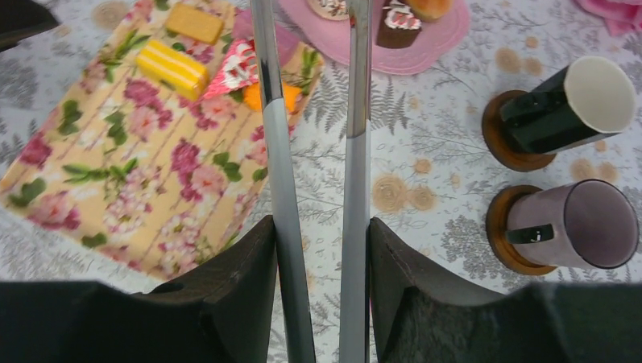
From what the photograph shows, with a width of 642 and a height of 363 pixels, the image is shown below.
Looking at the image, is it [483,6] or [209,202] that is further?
[483,6]

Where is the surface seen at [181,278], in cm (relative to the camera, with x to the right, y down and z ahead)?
(-3.3, 2.3, 8.2)

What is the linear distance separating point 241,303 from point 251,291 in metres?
0.010

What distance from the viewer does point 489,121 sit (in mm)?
438

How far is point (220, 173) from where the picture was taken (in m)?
0.365

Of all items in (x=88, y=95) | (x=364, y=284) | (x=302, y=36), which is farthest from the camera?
(x=302, y=36)

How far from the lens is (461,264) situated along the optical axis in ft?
1.311

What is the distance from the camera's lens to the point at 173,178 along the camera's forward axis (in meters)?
0.355

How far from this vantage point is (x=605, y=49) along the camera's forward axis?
51.4 cm

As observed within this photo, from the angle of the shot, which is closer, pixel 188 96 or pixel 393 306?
pixel 393 306

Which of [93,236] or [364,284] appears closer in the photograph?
[364,284]

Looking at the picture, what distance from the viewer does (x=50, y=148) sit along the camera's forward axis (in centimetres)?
34.0

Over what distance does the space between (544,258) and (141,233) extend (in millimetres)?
419

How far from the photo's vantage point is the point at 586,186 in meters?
0.347

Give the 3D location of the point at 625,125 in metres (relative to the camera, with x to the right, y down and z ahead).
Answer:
(0.295, -0.055, 0.331)

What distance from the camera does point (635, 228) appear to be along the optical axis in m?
0.340

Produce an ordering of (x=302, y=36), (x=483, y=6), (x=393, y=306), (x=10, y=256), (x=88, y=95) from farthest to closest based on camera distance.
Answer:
(x=483, y=6) → (x=302, y=36) → (x=88, y=95) → (x=10, y=256) → (x=393, y=306)

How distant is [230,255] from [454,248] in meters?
0.358

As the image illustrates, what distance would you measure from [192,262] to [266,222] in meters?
0.245

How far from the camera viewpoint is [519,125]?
39.3cm

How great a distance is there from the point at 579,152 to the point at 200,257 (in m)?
0.500

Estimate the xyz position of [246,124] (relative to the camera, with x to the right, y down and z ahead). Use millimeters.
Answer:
(-82, -62, 381)

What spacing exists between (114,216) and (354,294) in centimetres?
30.4
